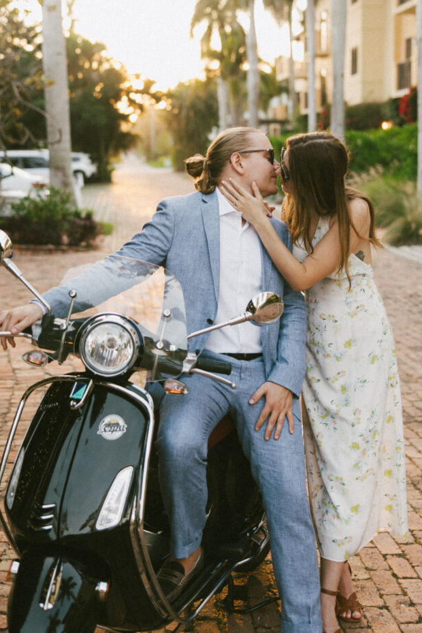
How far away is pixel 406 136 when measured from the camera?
2095 centimetres

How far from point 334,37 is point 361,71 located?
10.8m

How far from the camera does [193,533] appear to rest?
2.37 meters

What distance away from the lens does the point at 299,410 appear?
105 inches

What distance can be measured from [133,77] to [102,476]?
128 feet

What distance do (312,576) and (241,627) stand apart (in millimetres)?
537

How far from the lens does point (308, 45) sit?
95.6 feet

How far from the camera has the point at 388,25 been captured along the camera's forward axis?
3190cm

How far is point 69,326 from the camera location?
2.14 meters

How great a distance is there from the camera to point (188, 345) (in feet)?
8.65

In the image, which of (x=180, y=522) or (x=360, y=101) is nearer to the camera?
(x=180, y=522)

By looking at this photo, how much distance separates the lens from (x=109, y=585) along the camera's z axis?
2.06 meters

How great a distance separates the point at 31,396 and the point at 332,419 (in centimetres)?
291

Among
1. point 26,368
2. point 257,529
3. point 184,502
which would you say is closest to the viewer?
point 184,502

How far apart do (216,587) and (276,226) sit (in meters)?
1.43

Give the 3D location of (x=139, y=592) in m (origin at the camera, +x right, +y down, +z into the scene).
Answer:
(-0.22, 0.83, 2.11)

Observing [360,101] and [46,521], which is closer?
[46,521]

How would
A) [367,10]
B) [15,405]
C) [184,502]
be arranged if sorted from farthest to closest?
1. [367,10]
2. [15,405]
3. [184,502]

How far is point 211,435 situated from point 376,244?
3.34ft

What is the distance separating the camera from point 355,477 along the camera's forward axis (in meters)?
2.69

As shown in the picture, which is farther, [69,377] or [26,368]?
[26,368]

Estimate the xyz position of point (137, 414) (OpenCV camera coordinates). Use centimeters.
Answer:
(-22, 30, 212)

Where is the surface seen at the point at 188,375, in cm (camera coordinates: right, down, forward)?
(-8, 22, 256)
